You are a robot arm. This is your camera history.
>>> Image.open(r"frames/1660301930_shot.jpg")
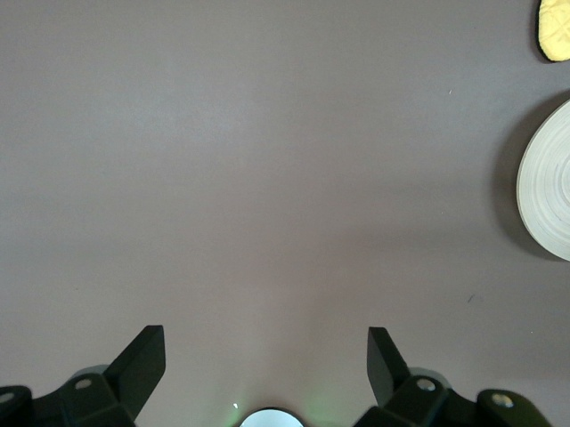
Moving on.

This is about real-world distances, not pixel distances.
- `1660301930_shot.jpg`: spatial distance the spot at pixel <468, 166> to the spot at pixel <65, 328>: 83 centimeters
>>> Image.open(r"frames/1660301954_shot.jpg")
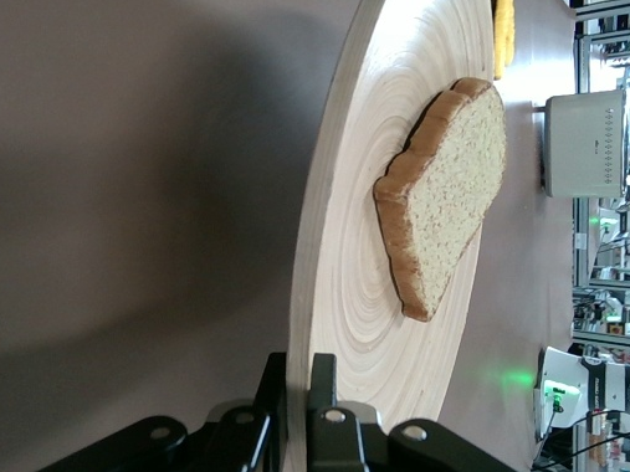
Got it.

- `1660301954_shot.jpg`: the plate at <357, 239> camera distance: 24 centimeters
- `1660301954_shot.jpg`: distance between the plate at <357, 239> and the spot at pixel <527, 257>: 91 centimeters
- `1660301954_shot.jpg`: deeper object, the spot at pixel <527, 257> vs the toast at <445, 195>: the spot at pixel <527, 257>
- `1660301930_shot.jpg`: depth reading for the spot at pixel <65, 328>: 70 centimeters
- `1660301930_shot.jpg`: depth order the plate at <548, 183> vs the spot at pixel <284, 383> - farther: the spot at pixel <284, 383>
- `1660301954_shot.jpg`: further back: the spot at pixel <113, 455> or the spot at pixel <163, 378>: the spot at pixel <163, 378>
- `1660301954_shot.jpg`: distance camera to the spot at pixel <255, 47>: 29 centimeters
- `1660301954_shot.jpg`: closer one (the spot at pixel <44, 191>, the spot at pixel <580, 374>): the spot at pixel <44, 191>
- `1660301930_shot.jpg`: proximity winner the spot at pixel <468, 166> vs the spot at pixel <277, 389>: the spot at pixel <468, 166>
